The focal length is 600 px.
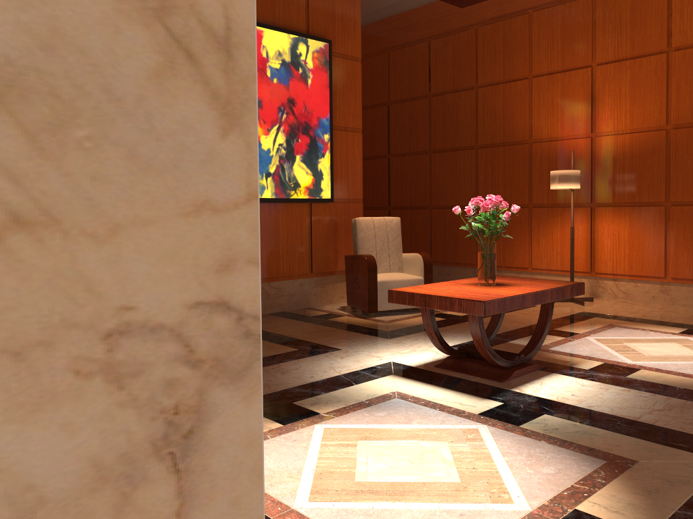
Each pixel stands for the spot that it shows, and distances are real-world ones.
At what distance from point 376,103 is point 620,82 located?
378 centimetres

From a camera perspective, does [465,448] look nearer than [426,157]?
Yes

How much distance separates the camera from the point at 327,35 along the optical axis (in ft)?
21.3

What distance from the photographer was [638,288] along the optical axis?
6.60 meters

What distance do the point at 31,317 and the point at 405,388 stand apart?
3.39 m

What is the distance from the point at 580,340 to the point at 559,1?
4401 millimetres

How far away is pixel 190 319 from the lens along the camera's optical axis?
26cm

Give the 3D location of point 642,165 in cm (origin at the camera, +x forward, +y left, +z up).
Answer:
(647, -320, 76)

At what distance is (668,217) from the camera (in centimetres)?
632

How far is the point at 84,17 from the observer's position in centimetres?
23

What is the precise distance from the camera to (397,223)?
6428mm

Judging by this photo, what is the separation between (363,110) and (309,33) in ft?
11.0

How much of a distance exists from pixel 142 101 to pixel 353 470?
2.36m

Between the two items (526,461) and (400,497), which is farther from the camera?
(526,461)

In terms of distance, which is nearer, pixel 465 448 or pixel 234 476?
pixel 234 476

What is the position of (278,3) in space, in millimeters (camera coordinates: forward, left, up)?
(6029, 684, 2341)

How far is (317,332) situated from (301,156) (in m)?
1.97

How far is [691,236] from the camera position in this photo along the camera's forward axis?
614 centimetres

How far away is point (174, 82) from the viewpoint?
26 cm

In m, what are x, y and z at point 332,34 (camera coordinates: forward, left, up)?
(6.53, 0.15, 2.20)

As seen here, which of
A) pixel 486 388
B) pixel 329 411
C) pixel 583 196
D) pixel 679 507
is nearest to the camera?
pixel 679 507

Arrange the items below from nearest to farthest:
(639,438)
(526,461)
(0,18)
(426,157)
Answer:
(0,18)
(526,461)
(639,438)
(426,157)

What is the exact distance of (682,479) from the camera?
7.47 feet
